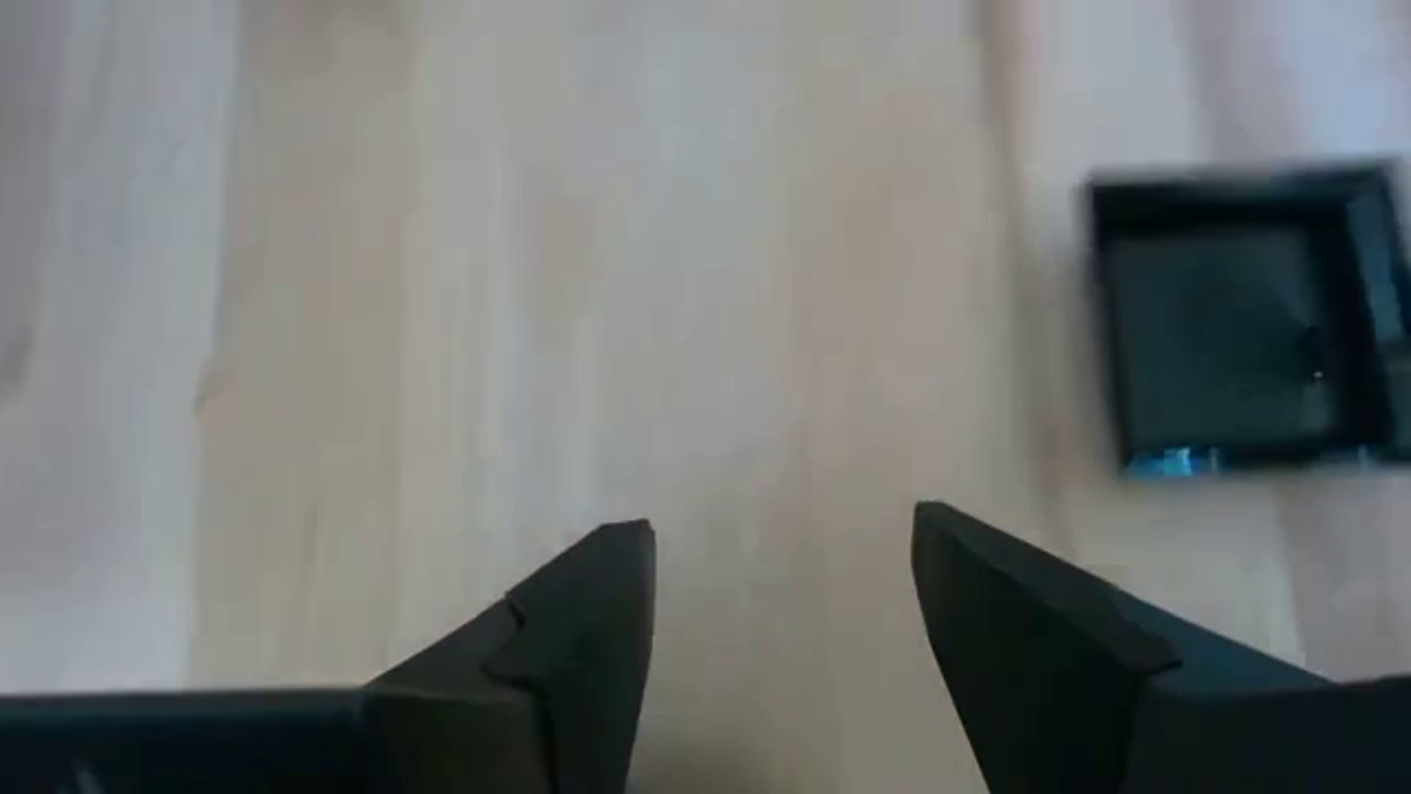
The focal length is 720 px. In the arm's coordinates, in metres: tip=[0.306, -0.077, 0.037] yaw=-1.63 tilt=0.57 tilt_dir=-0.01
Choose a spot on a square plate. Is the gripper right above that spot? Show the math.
Square plate: pixel (1246, 320)
Spot straight below the gripper: (767, 539)
Offset right in the image ≈ 0.097 m
Offset up in the image ≈ 0.043 m
Image right, in the arm's axes = (cos(yaw), sin(yaw)) = (cos(-1.63), sin(-1.63)) = (-0.059, -0.998)
Image up, in the arm's axes = (-sin(yaw), cos(yaw)) = (0.998, -0.059)
Move = offset right * image right + offset up * image up = 0.097 * (-0.059, -0.998) + 0.043 * (0.998, -0.059) = (0.037, -0.099) m
Target = tip + move = (0.306, -0.077) + (0.037, -0.099) = (0.343, -0.176) m
Length of the move = sqrt(0.037^2 + (-0.099)^2) = 0.106 m
Lined up (within 0.02 m)? 0.106 >= 0.02, so no
